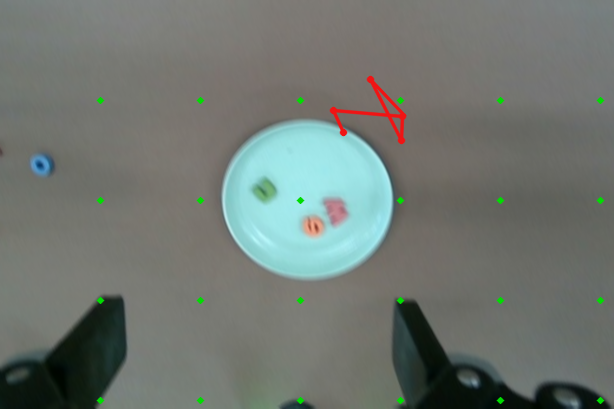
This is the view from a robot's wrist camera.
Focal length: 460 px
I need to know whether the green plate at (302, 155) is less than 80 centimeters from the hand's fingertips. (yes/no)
Yes
